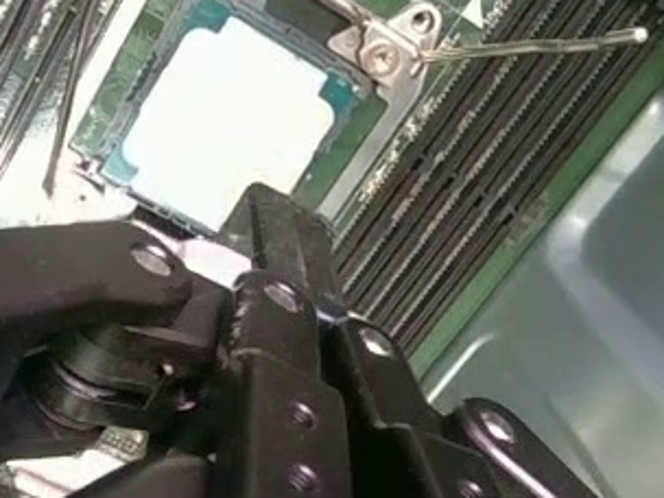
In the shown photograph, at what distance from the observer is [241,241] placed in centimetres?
15.4

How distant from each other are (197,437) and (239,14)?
0.14m

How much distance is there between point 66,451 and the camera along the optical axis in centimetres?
10.5

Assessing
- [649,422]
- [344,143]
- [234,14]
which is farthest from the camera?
[344,143]

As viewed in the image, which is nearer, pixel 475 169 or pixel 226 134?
pixel 226 134

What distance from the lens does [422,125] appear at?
236mm

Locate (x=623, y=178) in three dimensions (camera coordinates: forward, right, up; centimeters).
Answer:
(24.6, 7.7, 1.9)

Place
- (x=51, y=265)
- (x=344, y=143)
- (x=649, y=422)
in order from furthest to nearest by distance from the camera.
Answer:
1. (x=344, y=143)
2. (x=649, y=422)
3. (x=51, y=265)

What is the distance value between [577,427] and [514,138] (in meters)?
0.08

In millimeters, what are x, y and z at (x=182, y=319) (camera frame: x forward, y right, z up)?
(113, -20, -9)

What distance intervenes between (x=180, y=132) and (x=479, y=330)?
0.345 feet

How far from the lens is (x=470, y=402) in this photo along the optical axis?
12.8cm

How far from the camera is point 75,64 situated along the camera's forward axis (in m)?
0.21

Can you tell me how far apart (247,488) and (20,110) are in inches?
6.61

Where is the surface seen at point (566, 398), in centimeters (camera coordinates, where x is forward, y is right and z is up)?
(21.5, 5.6, -3.6)

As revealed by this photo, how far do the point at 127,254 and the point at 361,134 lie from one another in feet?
0.43

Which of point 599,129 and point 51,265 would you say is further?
point 599,129

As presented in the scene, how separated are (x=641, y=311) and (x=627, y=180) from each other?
0.154 feet

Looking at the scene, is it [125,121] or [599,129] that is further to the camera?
[599,129]

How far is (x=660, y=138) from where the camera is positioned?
0.24 metres

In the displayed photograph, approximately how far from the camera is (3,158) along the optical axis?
220 mm

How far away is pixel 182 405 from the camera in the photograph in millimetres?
113

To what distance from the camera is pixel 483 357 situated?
0.25 metres
